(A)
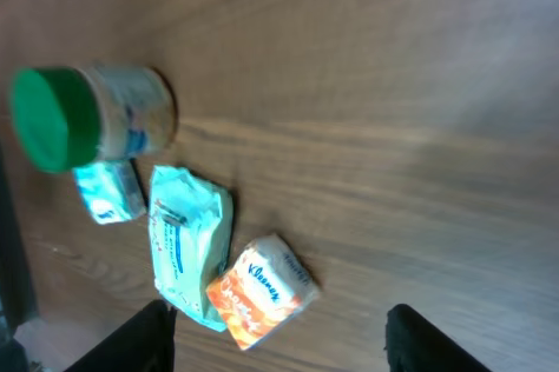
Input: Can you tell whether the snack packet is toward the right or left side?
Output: left
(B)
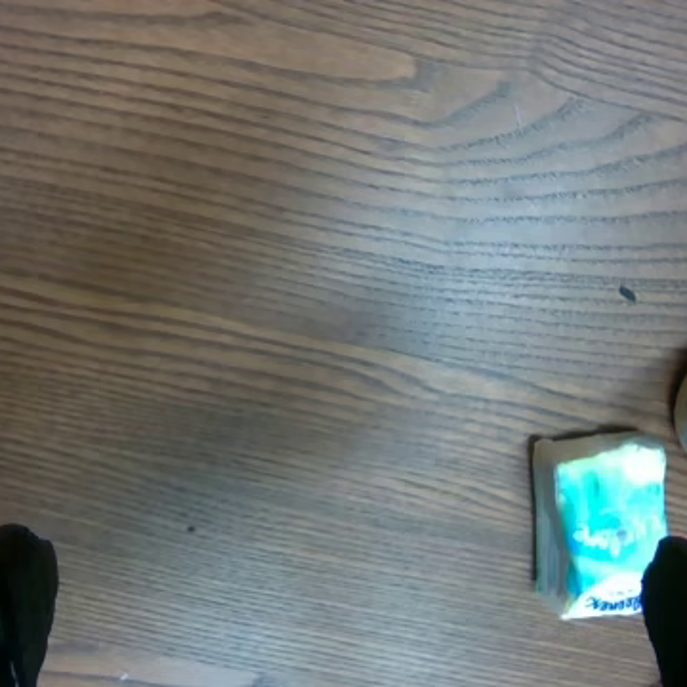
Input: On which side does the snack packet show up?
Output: right
